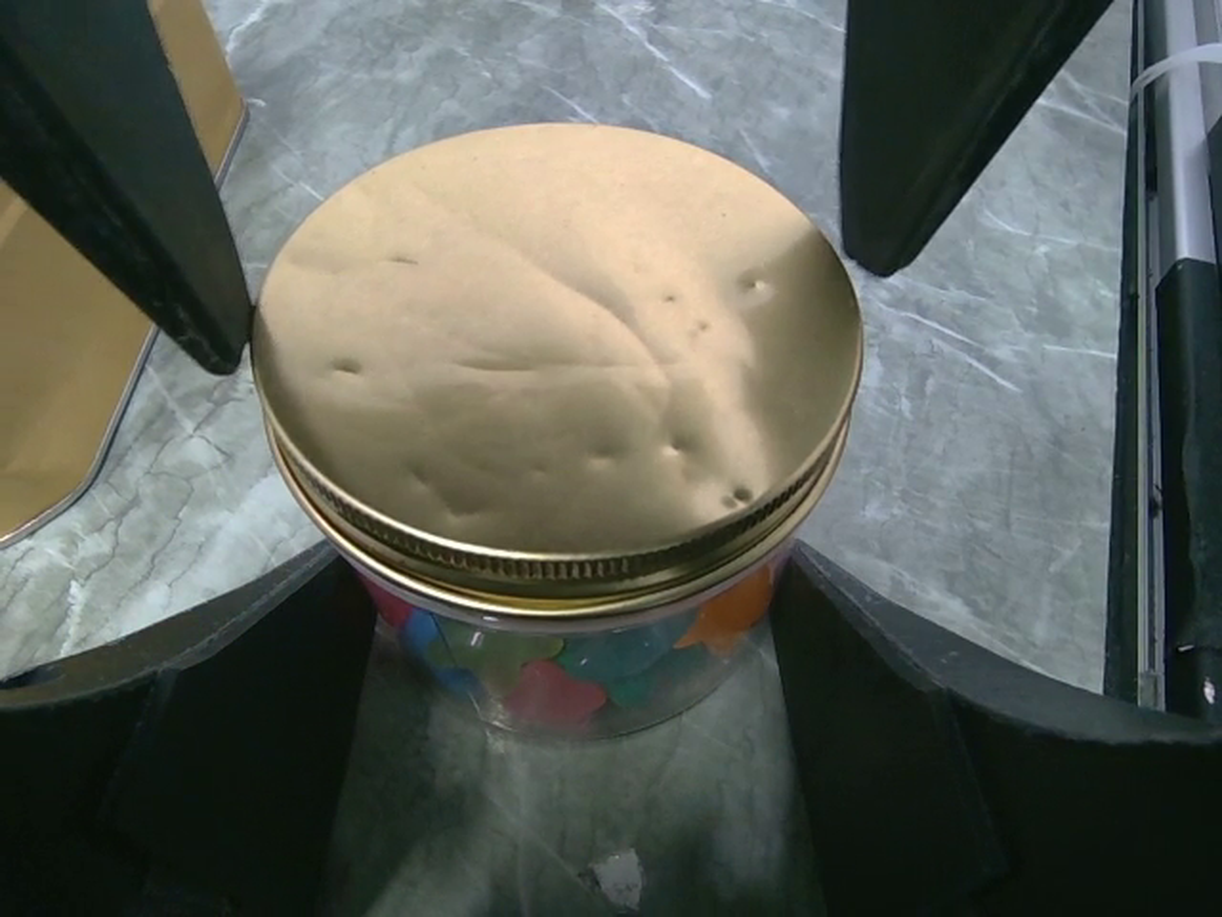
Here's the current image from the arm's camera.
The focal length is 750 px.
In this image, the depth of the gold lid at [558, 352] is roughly 9.4 centimeters.
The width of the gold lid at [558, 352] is 7.6 centimeters.
